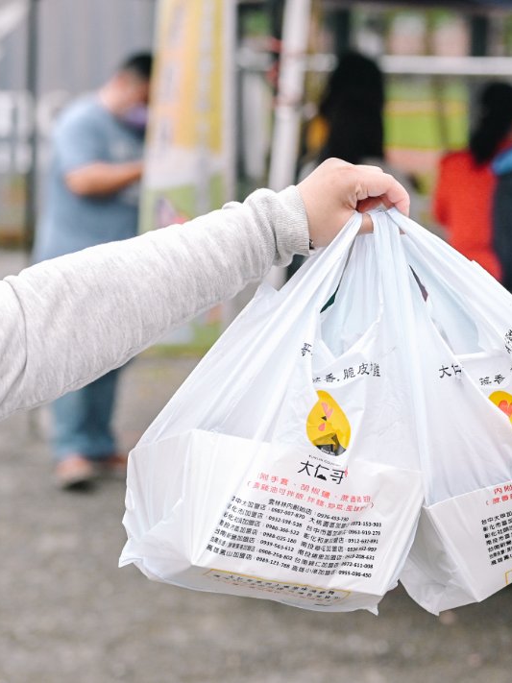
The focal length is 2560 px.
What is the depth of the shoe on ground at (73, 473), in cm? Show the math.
Opposite edges: (54, 473), (97, 473)
Actual span ~ 20.8 cm
Apparent span = 97 - 54 = 43 px
Depth = focal length * actual span / apparent span = 2560 * 20.8 / 43 = 1238.3 cm
